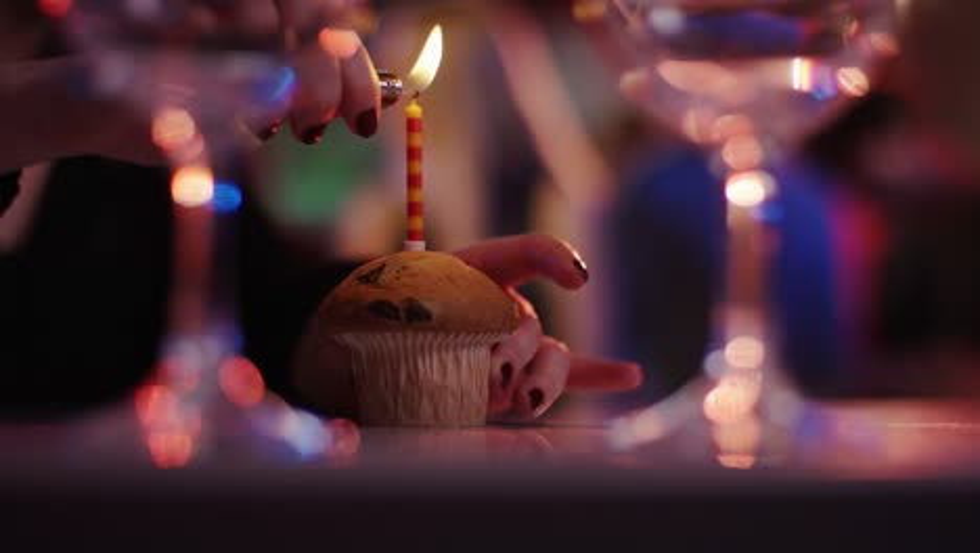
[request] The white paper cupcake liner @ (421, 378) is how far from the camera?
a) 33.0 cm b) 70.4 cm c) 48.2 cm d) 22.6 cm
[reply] b) 70.4 cm
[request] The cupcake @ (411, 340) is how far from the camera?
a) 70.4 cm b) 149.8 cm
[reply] a) 70.4 cm
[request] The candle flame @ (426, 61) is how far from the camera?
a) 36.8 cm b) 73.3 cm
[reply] b) 73.3 cm
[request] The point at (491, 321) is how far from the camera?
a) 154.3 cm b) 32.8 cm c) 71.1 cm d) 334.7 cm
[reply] c) 71.1 cm
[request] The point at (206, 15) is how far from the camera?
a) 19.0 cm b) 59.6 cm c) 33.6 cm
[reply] b) 59.6 cm
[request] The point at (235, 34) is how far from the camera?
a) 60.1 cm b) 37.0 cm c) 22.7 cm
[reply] a) 60.1 cm
